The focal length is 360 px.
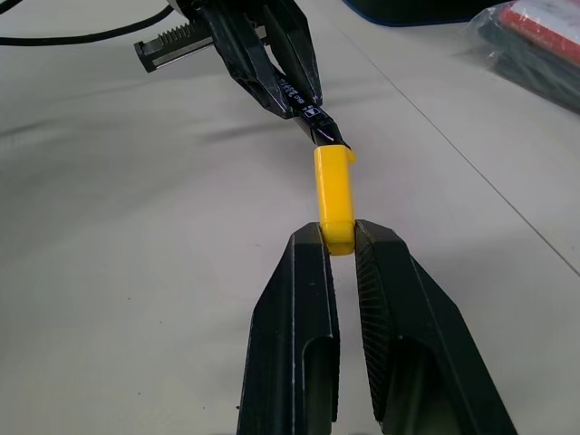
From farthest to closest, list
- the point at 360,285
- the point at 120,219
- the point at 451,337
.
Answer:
1. the point at 120,219
2. the point at 360,285
3. the point at 451,337

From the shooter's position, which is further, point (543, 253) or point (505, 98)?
point (505, 98)

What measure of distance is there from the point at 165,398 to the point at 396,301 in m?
0.143

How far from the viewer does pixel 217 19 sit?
164 mm

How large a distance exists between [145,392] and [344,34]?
445mm

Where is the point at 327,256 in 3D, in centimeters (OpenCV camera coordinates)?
(0.9, 0.9, 8.0)

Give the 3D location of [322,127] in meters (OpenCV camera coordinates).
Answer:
(0.015, -0.037, 0.149)

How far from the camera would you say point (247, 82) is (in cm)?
15.9

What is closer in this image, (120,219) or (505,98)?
(120,219)

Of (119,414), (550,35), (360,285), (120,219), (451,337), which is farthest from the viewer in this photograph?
(550,35)

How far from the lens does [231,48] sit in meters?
0.158

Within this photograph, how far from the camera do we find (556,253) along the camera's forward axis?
25.1 cm

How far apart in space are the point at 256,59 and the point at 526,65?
35.2cm

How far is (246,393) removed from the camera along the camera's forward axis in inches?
2.16

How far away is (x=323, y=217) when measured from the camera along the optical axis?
0.320ft

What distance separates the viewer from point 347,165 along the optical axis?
105 millimetres

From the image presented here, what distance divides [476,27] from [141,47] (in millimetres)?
352

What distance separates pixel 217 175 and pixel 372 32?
0.336 metres

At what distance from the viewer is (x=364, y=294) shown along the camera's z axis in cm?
8.0

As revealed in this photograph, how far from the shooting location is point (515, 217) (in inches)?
10.54

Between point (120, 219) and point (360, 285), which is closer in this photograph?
point (360, 285)

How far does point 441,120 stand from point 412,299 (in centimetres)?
32.4

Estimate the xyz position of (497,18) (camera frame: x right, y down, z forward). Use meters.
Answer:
(0.216, -0.203, 0.361)
